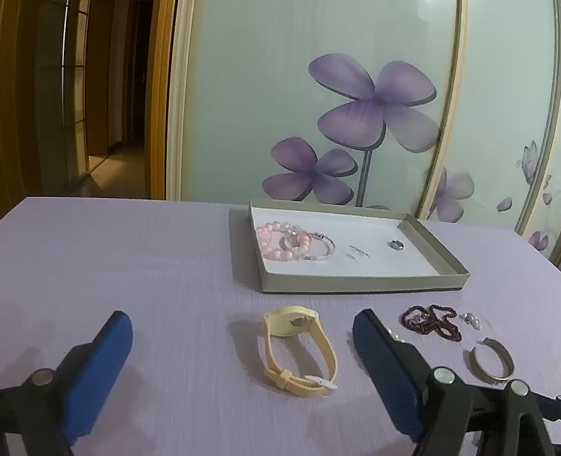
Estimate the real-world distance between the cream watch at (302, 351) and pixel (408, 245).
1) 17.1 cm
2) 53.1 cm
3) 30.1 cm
3)

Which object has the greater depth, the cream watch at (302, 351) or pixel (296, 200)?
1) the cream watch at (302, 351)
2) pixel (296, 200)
2)

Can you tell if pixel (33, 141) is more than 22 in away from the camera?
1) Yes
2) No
1)

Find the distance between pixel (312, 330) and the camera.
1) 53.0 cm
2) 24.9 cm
2)

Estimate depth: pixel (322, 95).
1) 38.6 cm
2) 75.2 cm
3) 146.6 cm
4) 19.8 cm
2)

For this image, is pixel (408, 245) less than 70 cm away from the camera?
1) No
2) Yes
2)

